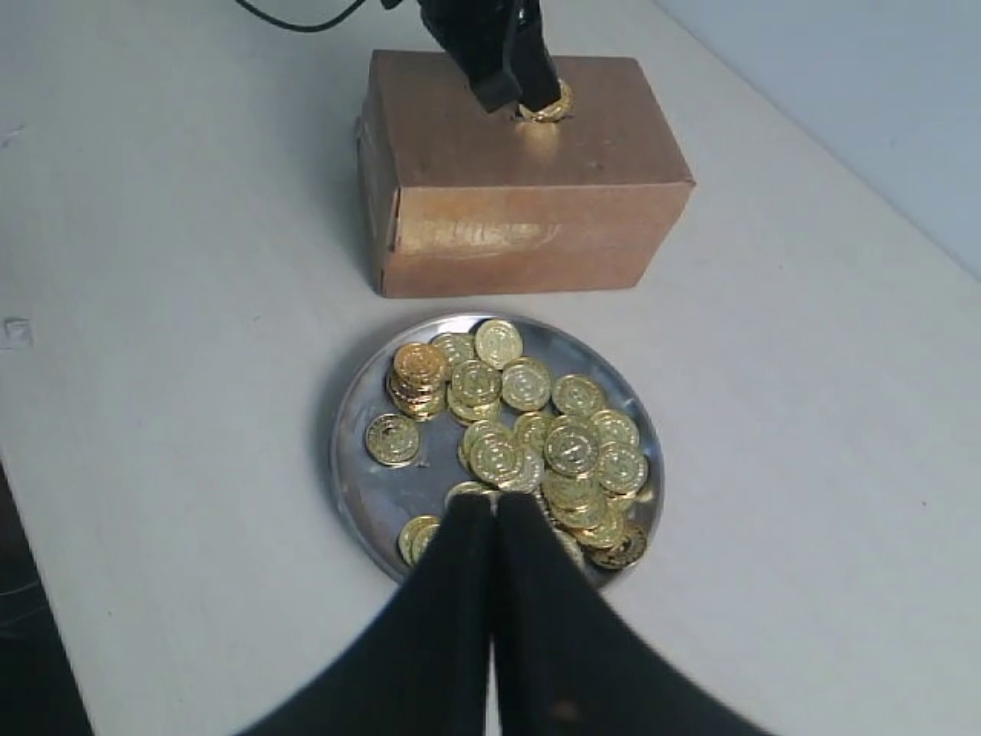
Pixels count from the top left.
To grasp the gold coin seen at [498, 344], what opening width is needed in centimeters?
3.2
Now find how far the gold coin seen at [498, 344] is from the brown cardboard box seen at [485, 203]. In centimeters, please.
9.7
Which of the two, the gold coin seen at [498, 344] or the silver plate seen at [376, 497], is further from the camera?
gold coin
